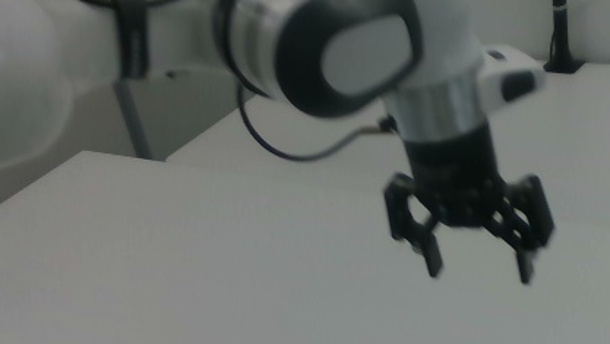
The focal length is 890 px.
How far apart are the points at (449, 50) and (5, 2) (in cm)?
30.3
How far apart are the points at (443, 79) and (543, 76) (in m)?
0.09
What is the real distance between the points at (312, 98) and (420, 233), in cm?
23.0
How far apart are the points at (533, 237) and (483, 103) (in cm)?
13.3
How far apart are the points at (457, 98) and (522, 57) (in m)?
0.08
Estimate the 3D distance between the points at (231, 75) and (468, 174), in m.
0.20
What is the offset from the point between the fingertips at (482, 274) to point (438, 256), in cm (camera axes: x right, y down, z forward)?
-4.1, -1.6, 1.2
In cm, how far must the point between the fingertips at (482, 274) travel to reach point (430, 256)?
5.1
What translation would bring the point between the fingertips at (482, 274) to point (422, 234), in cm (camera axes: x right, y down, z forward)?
-5.6, -3.7, -2.0
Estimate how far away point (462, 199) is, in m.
0.77
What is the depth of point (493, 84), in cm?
70.1
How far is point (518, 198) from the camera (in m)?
0.75
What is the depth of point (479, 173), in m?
0.73
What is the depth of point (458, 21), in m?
0.66
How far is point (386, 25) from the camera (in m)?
0.61
